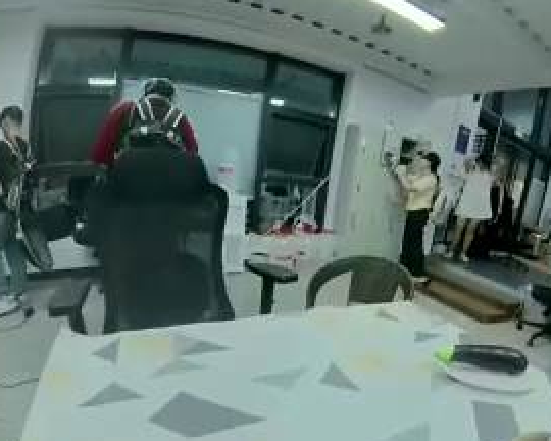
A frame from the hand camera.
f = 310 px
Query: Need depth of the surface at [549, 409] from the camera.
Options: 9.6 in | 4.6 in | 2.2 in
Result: 9.6 in
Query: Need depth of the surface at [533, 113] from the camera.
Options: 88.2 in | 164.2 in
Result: 164.2 in
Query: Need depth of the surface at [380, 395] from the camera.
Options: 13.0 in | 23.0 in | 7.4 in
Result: 13.0 in
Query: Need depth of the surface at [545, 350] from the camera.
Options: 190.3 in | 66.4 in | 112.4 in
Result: 66.4 in
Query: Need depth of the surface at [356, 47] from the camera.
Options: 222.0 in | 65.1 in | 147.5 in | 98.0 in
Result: 147.5 in
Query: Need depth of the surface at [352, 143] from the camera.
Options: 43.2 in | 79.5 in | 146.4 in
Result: 146.4 in
